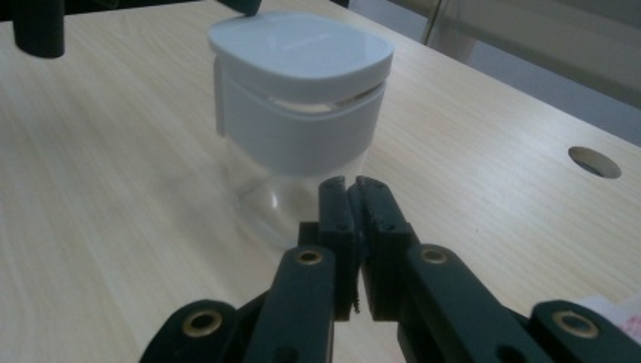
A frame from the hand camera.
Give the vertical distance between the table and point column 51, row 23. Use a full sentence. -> Point column 51, row 23 is 3.6 inches above the table.
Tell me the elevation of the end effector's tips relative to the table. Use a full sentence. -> To bring its tips level with the table, the hand must descend 3.9 inches.
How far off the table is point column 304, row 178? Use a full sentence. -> Point column 304, row 178 is 2.6 inches above the table.
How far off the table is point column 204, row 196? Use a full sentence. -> Measured up from the table, point column 204, row 196 is at 0.0 inches.
